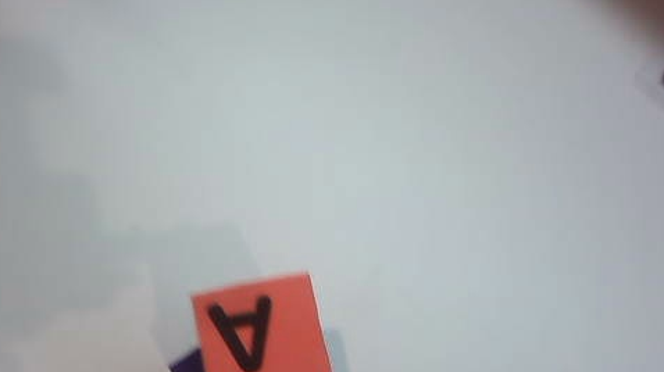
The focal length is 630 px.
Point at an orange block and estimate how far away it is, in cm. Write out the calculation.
Pixel: (267, 362)
Edges: (203, 361), (322, 335)
Size in pixels = sqrt((322 - 203)^2 + (361 - 335)^2) = 122 px
Real size ≈ 4.9 cm
Distance = focal length * real size / size in pixels = 630 * 4.9 / 122 = 25.3 cm
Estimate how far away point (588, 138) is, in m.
0.417
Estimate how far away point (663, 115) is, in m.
0.429
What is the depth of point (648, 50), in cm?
44.5
